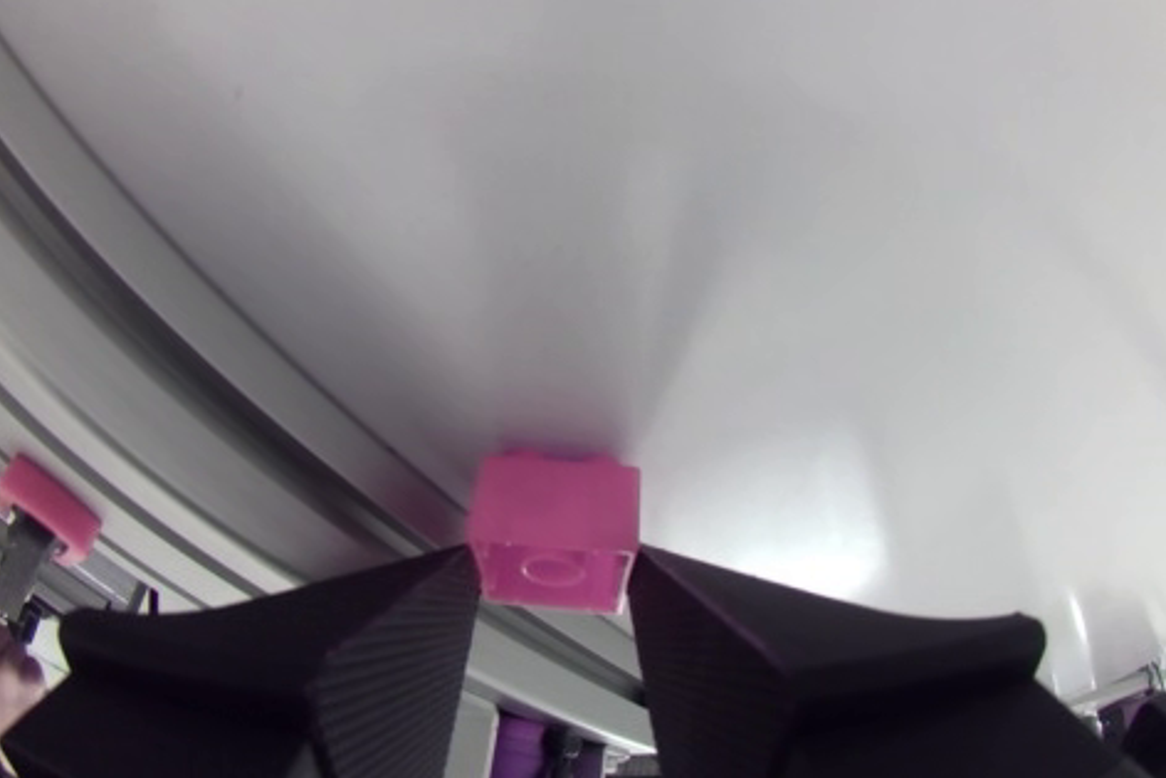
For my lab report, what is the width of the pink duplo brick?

Somewhere near 2.9 cm.

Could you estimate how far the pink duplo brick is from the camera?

I'd say 9.6 cm.

